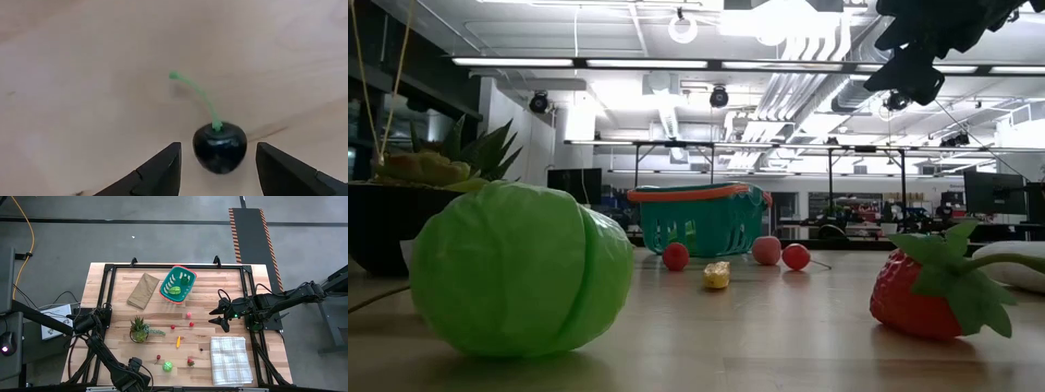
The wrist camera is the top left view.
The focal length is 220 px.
Before approaching the dark cherry seen at (x=219, y=147), the arm must first move 0.2cm left and 0.5cm up.
